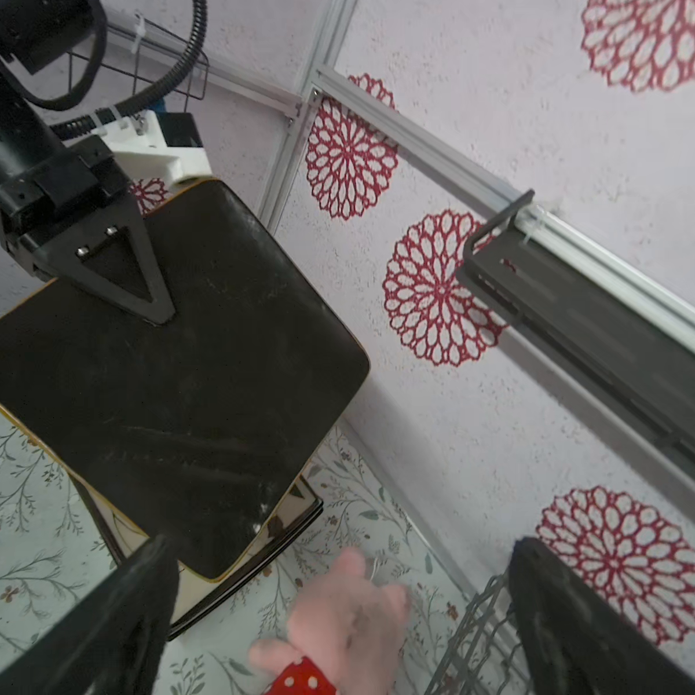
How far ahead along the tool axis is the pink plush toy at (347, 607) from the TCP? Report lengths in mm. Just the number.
159
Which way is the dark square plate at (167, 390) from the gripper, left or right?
left
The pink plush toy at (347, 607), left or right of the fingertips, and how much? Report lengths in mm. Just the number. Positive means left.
-5
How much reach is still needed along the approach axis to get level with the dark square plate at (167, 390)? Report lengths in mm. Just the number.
160
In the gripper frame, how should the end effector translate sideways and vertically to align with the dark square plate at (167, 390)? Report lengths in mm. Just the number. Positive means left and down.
[118, 61]
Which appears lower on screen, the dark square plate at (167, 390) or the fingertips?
the fingertips
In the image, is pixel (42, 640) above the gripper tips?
no
